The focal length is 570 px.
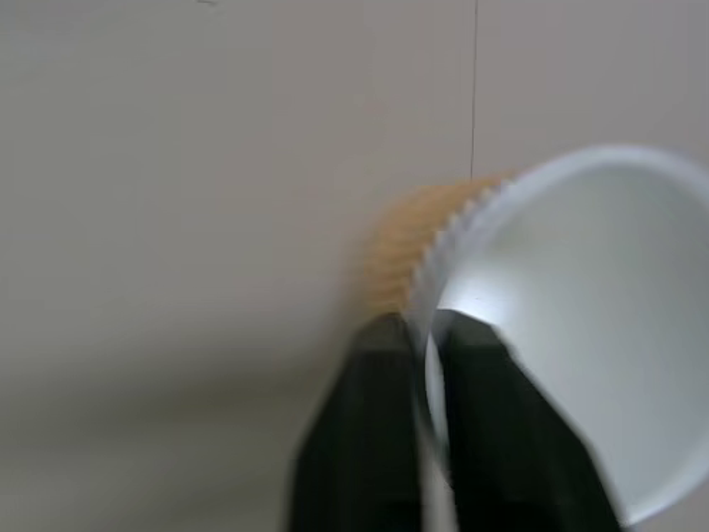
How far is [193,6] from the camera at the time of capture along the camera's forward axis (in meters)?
0.140

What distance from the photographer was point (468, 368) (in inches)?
2.93

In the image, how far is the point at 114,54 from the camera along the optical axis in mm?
131

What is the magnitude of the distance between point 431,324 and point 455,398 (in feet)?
0.056

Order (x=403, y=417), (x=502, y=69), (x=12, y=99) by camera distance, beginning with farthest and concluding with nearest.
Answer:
(x=502, y=69) > (x=12, y=99) > (x=403, y=417)

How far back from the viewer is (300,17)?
160 mm

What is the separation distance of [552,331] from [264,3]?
11.5 centimetres

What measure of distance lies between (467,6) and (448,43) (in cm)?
1.6

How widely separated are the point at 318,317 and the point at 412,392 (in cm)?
10.1

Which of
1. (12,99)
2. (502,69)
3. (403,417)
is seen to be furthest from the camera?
(502,69)

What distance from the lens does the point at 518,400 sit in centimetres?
7.0

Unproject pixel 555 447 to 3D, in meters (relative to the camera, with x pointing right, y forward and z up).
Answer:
(0.024, 0.066, -0.021)

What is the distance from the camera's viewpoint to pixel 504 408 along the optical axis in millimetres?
69

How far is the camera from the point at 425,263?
0.096 m

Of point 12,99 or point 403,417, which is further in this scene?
point 12,99

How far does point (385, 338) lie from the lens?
0.083 m

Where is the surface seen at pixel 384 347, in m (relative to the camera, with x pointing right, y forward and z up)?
(0.004, 0.079, -0.011)

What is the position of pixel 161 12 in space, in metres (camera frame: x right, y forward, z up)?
(-0.047, 0.135, 0.062)

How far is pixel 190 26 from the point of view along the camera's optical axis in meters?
0.140

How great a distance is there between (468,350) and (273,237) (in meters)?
0.099

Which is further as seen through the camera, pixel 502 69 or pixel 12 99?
pixel 502 69
